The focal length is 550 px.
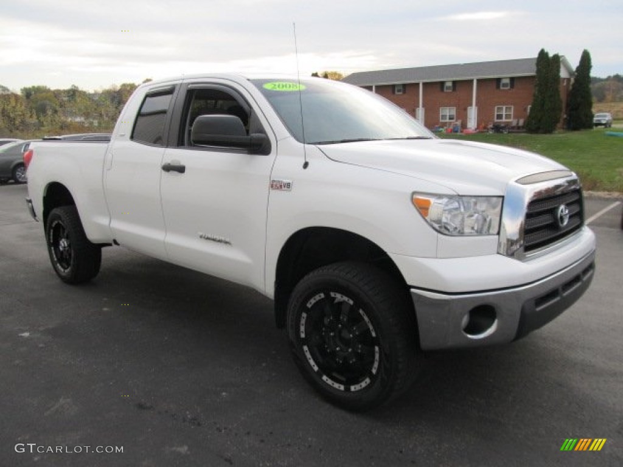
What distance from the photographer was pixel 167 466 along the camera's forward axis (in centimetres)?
273

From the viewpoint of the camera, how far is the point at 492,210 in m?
2.80

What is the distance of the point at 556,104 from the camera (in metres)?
47.2

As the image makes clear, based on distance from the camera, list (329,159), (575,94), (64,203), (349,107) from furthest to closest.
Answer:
1. (575,94)
2. (64,203)
3. (349,107)
4. (329,159)

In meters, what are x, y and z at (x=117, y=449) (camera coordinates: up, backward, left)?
(-1.12, -2.88, 1.01)

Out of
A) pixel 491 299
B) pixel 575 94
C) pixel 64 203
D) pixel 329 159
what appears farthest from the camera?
pixel 575 94

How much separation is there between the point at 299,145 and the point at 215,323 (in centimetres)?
200

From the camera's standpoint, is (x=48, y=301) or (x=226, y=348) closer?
(x=226, y=348)

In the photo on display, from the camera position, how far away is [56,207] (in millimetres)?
6070

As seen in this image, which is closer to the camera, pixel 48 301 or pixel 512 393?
pixel 512 393

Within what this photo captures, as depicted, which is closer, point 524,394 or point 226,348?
point 524,394

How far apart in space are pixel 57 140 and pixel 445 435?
4897mm

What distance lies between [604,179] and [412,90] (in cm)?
4442

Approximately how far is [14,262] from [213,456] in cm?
537

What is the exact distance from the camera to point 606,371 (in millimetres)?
3639

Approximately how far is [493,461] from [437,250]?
3.54 feet

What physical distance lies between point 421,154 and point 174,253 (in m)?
2.11

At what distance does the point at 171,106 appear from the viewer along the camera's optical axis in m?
4.47

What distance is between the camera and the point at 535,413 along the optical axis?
10.4 ft

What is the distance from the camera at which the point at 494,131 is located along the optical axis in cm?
5109

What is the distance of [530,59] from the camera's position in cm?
5384

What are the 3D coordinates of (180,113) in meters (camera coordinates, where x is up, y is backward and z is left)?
(0.95, -4.37, 1.03)

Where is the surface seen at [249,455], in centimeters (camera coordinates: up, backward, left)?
(-113, -281, 31)
